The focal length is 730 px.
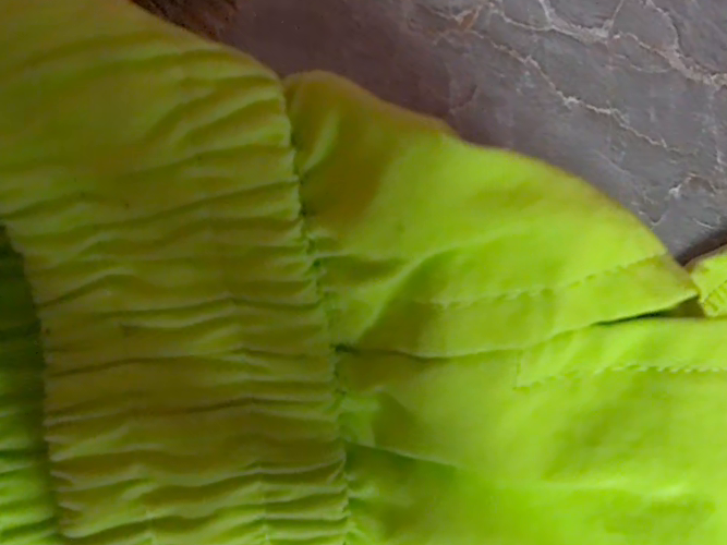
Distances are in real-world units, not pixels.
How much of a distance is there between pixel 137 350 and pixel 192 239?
0.018 m

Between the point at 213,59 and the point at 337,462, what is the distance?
0.059m

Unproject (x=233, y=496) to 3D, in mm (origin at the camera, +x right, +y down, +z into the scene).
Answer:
(-21, 34, 114)

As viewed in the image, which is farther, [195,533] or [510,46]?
[510,46]

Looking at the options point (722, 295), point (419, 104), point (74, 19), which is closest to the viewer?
point (74, 19)

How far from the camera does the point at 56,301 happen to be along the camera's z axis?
10.8 cm

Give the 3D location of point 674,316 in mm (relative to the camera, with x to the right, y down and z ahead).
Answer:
(49, 7, 115)

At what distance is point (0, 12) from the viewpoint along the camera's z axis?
99mm

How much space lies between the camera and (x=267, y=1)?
0.593ft

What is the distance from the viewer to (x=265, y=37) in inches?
7.07

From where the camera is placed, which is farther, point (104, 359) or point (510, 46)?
point (510, 46)

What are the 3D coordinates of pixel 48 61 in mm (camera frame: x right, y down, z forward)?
(-41, -25, 99)

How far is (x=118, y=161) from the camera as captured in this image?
4.01 inches

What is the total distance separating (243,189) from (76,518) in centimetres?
5.6

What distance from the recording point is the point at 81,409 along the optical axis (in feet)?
0.361

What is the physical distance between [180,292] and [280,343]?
0.016 meters

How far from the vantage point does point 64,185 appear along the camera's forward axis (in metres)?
0.103

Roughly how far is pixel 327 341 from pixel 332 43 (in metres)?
0.102

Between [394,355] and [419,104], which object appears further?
[419,104]

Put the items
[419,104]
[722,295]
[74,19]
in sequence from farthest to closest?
[722,295]
[419,104]
[74,19]

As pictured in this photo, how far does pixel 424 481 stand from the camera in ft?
0.390

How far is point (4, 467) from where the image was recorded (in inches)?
4.65

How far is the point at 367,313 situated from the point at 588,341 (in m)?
0.033
